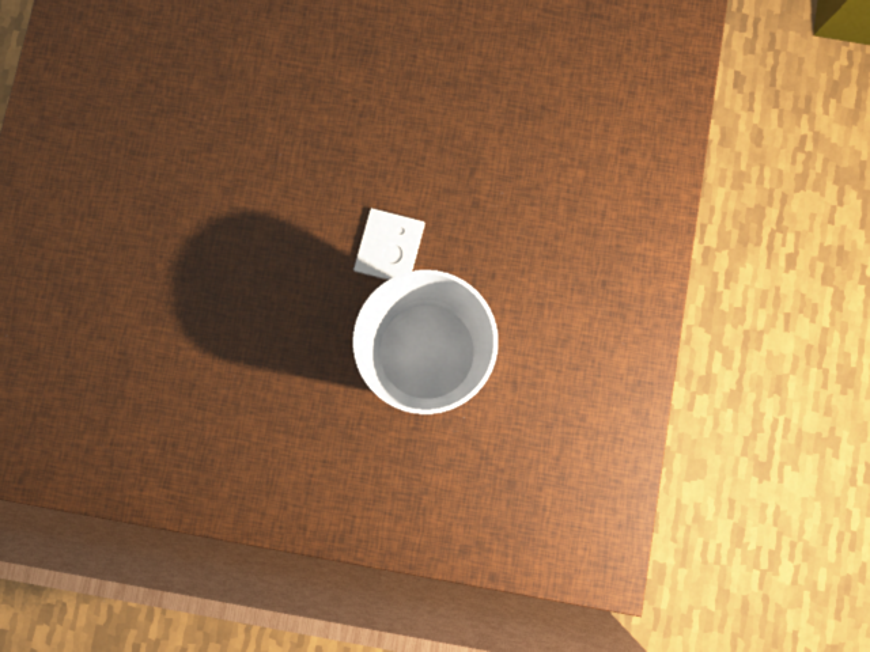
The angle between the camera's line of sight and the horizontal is 83 degrees.
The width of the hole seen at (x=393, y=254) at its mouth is 3 centimetres.
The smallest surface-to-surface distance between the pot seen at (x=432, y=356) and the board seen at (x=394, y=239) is 3 centimetres.
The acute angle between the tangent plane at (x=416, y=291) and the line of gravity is 8 degrees.
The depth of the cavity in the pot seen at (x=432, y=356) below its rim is 15 centimetres.
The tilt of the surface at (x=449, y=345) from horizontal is 0 degrees.
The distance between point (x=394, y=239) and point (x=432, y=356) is 19 centimetres.
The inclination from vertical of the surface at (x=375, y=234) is 90 degrees.
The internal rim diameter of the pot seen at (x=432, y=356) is 18 centimetres.
